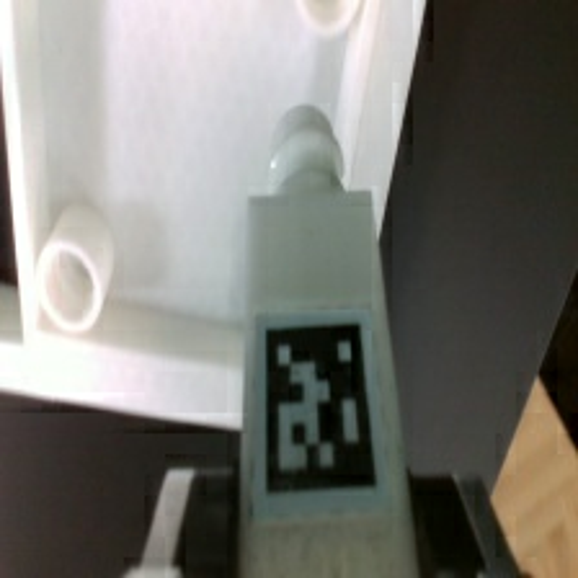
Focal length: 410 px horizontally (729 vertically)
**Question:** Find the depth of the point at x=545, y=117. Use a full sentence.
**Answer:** From the look of it, the point at x=545, y=117 is 9.5 inches from the camera.

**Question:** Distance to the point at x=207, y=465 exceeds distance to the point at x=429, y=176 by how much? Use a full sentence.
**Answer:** The depth of the point at x=207, y=465 minus the depth of the point at x=429, y=176 comes out to 2.2 inches.

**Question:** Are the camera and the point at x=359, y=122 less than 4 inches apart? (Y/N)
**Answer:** N

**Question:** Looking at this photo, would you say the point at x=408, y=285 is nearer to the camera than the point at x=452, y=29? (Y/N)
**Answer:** N

